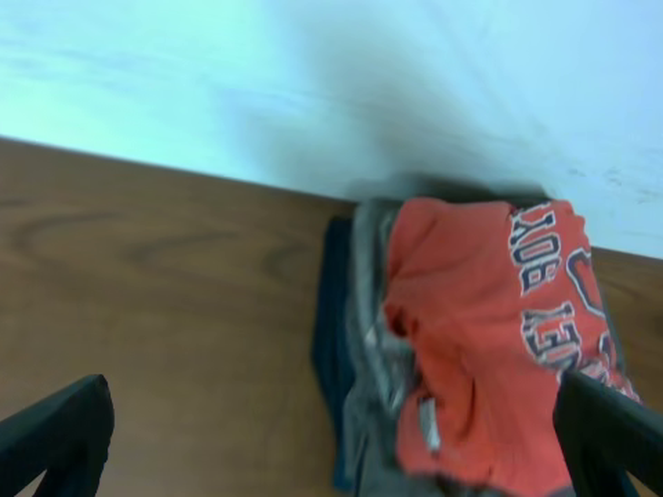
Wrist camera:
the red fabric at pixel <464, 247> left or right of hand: Right
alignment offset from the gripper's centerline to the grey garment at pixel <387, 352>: Right by 1.8 in / down by 6.6 in
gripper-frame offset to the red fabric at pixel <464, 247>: Right by 4.2 in / down by 3.1 in / forward by 10.0 in
